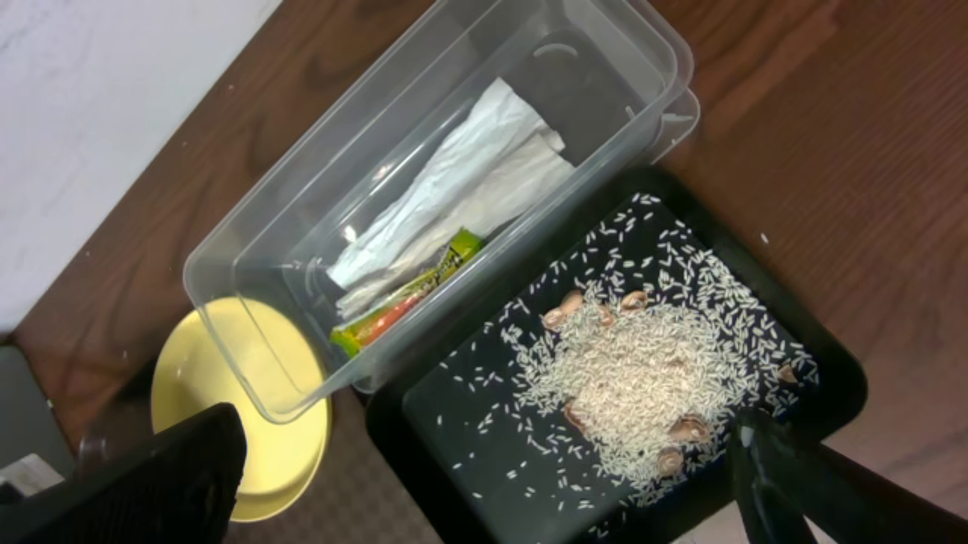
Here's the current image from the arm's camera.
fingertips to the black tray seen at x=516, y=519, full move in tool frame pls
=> 0.026m to the right, then 0.239m down, then 0.175m forward
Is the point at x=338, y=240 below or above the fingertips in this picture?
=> above
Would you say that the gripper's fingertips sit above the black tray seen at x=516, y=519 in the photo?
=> yes
